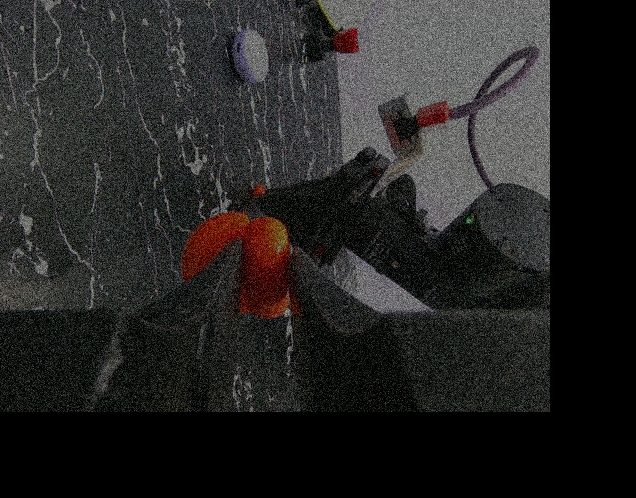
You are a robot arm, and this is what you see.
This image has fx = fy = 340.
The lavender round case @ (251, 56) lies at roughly 31.2 cm from the camera.
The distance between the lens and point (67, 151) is 16.9 cm.
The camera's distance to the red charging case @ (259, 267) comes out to 13.5 cm.
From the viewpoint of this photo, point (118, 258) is 19.8 cm away.
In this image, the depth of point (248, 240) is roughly 14.1 cm.
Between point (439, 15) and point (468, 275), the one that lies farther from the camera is point (439, 15).
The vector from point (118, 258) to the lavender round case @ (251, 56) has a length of 21.9 cm.
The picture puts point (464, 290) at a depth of 23.6 cm.
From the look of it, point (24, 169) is 15.1 cm from the camera.
